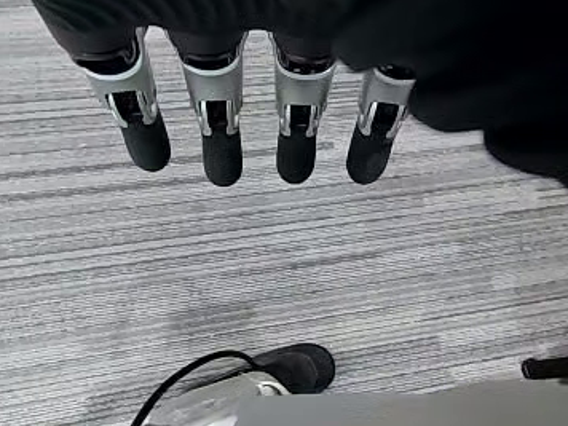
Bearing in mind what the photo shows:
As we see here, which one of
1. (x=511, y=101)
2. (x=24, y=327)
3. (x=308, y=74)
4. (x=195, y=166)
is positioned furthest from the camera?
(x=195, y=166)

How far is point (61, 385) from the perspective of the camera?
535mm

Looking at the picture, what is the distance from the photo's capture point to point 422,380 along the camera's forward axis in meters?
0.632

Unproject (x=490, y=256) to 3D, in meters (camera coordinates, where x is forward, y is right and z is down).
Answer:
(0.730, 0.292, 0.063)

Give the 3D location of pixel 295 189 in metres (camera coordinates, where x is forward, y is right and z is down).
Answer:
(0.701, 0.015, -0.032)

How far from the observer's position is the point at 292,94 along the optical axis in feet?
0.544

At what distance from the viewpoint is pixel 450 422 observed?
0.126 meters

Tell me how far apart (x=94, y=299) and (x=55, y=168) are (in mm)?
182

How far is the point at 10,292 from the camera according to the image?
561 millimetres

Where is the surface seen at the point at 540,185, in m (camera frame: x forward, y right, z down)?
(0.802, 0.387, -0.038)

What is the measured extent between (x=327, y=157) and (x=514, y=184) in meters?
0.292

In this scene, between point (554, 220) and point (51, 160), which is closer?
point (51, 160)

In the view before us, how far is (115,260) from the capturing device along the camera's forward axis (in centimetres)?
60.2

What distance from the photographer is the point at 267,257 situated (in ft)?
2.132

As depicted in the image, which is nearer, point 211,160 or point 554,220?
point 211,160

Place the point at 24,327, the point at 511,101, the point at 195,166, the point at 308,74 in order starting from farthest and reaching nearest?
1. the point at 195,166
2. the point at 24,327
3. the point at 308,74
4. the point at 511,101

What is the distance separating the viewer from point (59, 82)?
68.4cm

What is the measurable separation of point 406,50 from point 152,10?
0.146ft

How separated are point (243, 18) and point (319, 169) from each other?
0.633m

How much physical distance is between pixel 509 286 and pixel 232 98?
2.159 feet

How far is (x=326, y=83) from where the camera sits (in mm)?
164

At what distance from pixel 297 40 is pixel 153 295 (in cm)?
51.7
